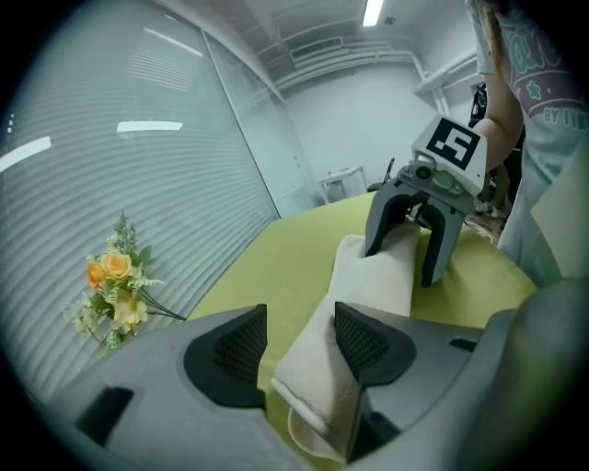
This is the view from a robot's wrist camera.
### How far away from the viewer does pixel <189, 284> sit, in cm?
around 29.2 centimeters

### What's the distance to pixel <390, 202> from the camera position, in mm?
around 160 millimeters

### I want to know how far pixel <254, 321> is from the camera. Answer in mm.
around 76 millimeters

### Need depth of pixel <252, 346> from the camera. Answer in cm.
around 7.0 centimeters

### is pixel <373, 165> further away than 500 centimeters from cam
nope

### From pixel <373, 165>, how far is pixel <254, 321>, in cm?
around 300.1 centimeters

